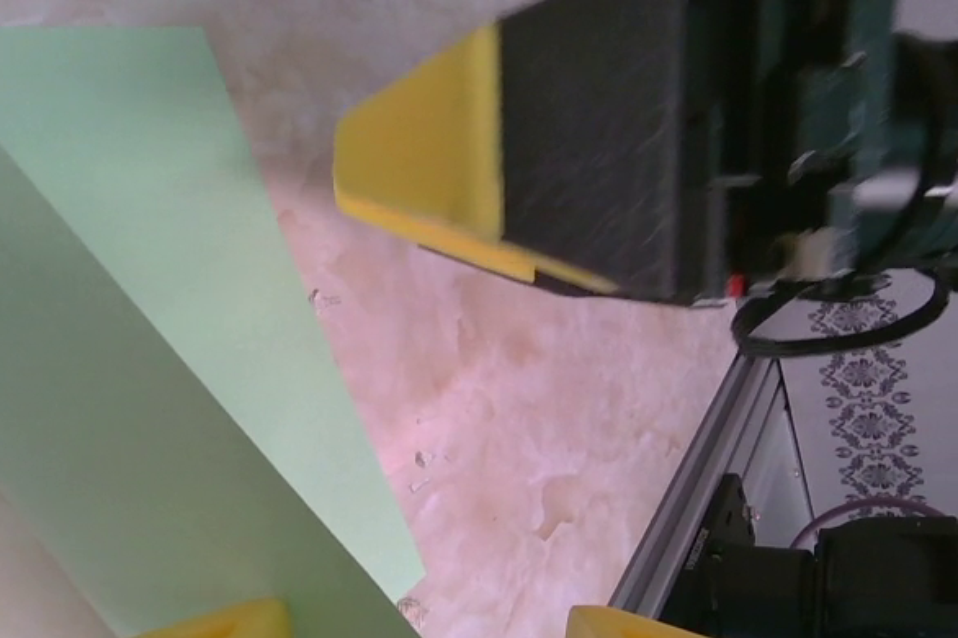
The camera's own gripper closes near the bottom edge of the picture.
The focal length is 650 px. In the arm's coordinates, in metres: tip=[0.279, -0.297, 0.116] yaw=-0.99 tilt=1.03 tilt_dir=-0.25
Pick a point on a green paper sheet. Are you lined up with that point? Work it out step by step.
Green paper sheet: at (116, 121)
Going straight down, the gripper lands at: (429, 633)
Gap right in the image ~ -0.010 m
Gap up in the image ~ 0.116 m
Image right, in the arm's axes = (cos(yaw), sin(yaw)) = (cos(-0.99), sin(-0.99)) = (0.549, -0.836)
Image up, in the arm's axes = (-sin(yaw), cos(yaw)) = (0.836, 0.549)
Move = gap right * image right + gap up * image up = -0.010 * (0.549, -0.836) + 0.116 * (0.836, 0.549) = (0.091, 0.072) m
Goal = tip + move = (0.279, -0.297) + (0.091, 0.072) = (0.370, -0.225) m
Distance to move = sqrt(0.091**2 + 0.072**2) = 0.116 m
Lined up (within 0.02 m)? 0.116 >= 0.02, so no
